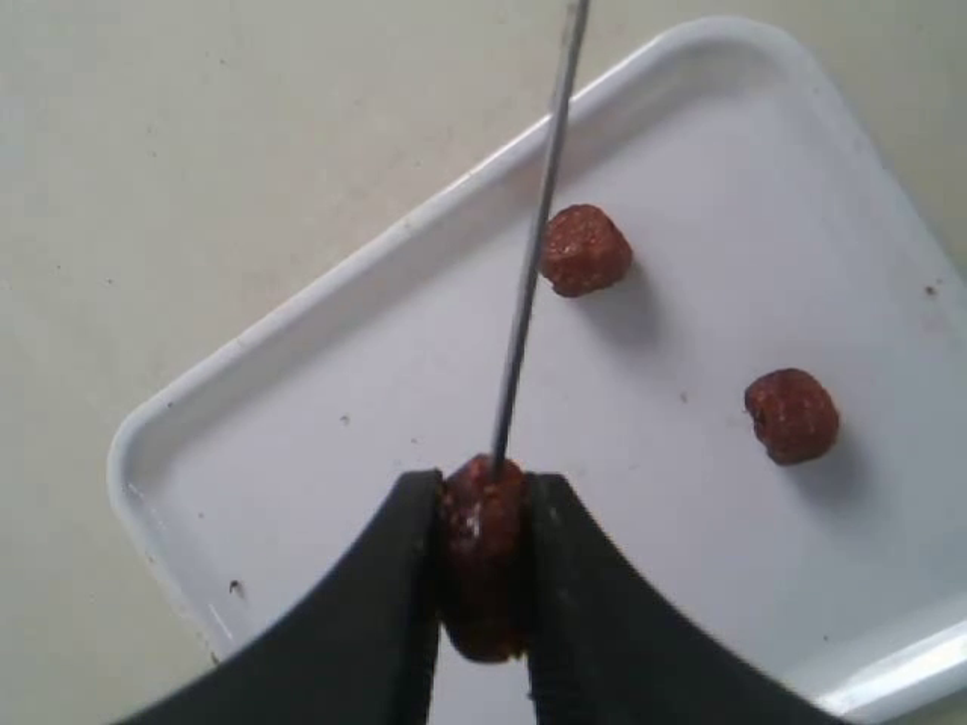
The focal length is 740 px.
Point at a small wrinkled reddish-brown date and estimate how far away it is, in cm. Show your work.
Pixel: (481, 521)
Opposite edges: (483, 455), (483, 662)
Size in pixels = 662 - 455 = 207 px
Physical size ~ 2.9 cm
Distance = focal length * physical size / size in pixels = 740 * 2.9 / 207 = 10.4 cm
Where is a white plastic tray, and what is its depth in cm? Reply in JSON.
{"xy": [783, 249], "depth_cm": 20.9}
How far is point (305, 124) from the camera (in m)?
0.238
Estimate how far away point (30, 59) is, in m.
0.258
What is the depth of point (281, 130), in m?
0.240
